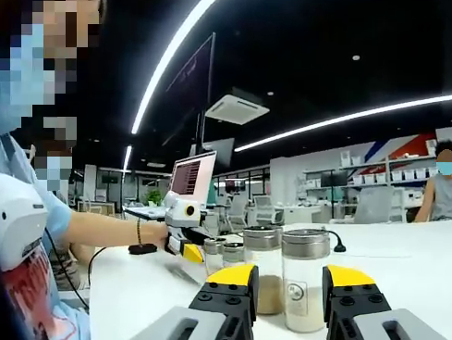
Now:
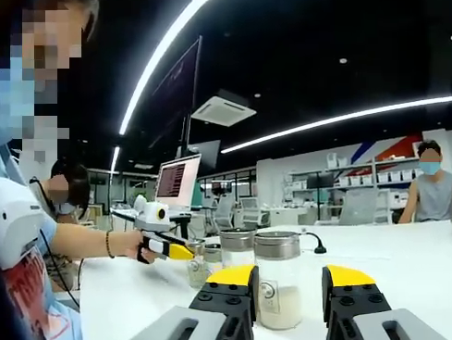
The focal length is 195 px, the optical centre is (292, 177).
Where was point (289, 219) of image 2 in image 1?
[303, 217]
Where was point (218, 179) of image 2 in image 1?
[231, 177]
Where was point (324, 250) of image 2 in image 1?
[344, 249]
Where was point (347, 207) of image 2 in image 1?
[361, 206]
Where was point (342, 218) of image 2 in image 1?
[356, 216]
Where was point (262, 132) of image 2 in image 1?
[275, 130]
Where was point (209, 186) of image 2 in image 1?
[222, 184]
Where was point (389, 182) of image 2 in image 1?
[403, 180]
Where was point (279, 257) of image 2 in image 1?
[308, 256]
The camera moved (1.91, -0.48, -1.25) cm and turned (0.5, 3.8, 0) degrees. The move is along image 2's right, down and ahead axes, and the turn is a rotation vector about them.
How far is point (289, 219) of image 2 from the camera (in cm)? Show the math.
Match in image 1: (303, 217)
Lens distortion: small
Without the rotation = (303, 217) rotated by (-0.5, -3.8, 0) degrees = (290, 219)
Parallax in x = 290 - 289 = 1 px, too small to triangulate
Depth ≈ 372.1 cm
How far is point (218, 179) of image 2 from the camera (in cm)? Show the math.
Match in image 1: (231, 177)
Lens distortion: small
Without the rotation = (231, 177) rotated by (-0.5, -3.8, 0) degrees = (216, 179)
Parallax in x = 216 - 218 = -2 px, too small to triangulate
Depth ≈ 538.5 cm
